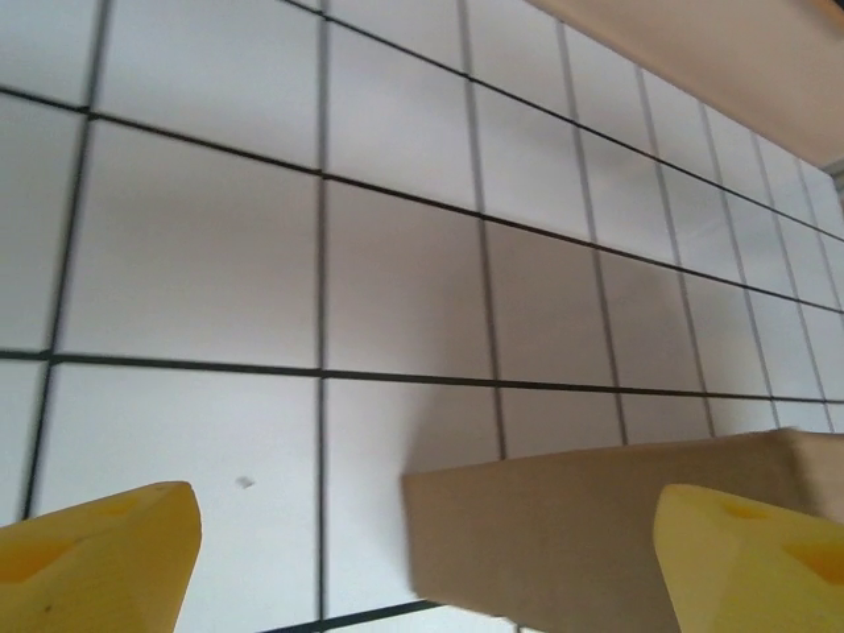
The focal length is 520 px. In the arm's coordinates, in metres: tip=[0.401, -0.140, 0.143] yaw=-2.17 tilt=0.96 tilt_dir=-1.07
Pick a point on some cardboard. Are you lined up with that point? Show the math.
Cardboard: pixel (537, 541)
Going straight down, the gripper lands at: (236, 512)
Gap right in the image ≈ 0.076 m
Gap up in the image ≈ -0.009 m
Image right, in the arm's axes = (cos(yaw), sin(yaw)) = (cos(-2.17), sin(-2.17)) = (-0.564, -0.826)
Image up, in the arm's axes = (-sin(yaw), cos(yaw)) = (0.826, -0.564)
Move = gap right × image right + gap up × image up = 0.076 × (-0.564, -0.826) + (-0.009) × (0.826, -0.564) = (-0.050, -0.058) m
New position = tip + move = (0.401, -0.140) + (-0.050, -0.058) = (0.351, -0.198) m
Length of the move = √((-0.050)² + (-0.058)²) = 0.077 m
Lined up (within 0.02 m)? 0.077 ≥ 0.02, so no
